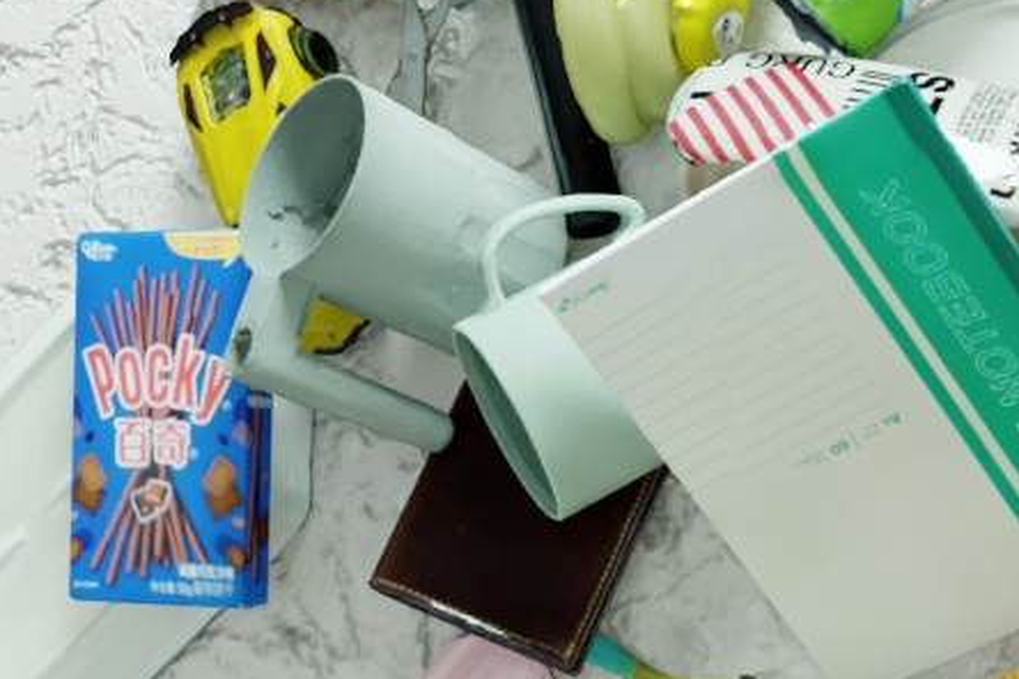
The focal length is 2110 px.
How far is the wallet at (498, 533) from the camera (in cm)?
84.7
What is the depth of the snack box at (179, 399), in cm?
87.9
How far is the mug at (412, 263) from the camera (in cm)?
82.6
